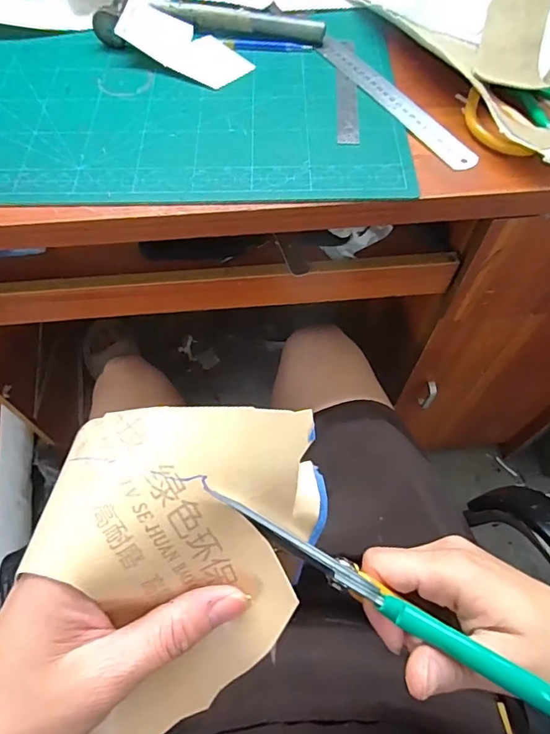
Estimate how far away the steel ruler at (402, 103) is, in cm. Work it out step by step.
Endpoints: (322, 43), (471, 168)
Physical size ≈ 18.9 cm
Apparent size = √((471 − 322)² + (168 − 43)²) = 194 px
Focal length ≈ 480 px
Distance from the camera = focal length × physical size ÷ apparent size = 480 × 18.9 ÷ 194 = 46.8 cm
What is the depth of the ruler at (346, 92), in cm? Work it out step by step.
Endpoints: (344, 41), (348, 145)
Physical size ≈ 10.2 cm
Apparent size = √((348 − 344)² + (145 − 41)²) = 104 px
Distance from the camera = focal length × physical size ÷ apparent size = 480 × 10.2 ÷ 104 = 47.1 cm
